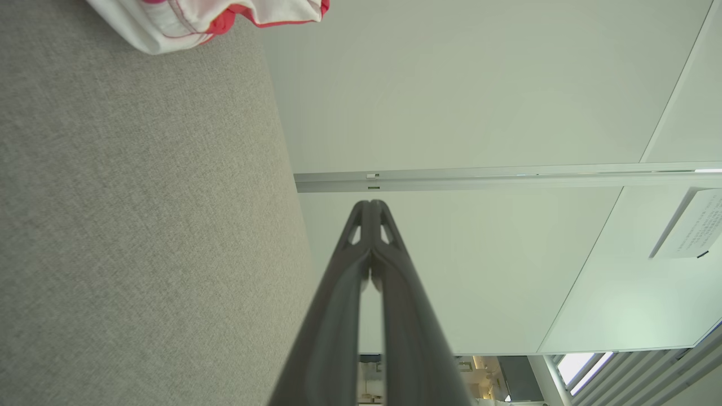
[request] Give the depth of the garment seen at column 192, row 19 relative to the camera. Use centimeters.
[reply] The garment seen at column 192, row 19 sits about 13.1 centimeters away.
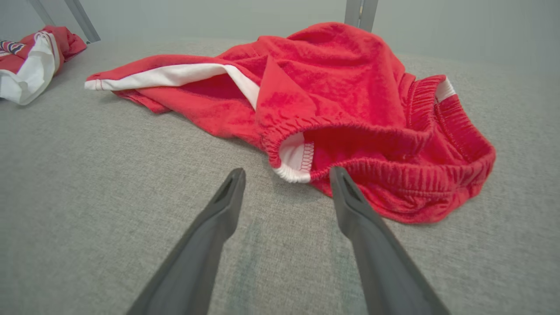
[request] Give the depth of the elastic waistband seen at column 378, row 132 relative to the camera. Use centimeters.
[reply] The elastic waistband seen at column 378, row 132 sits about 12.9 centimeters away.
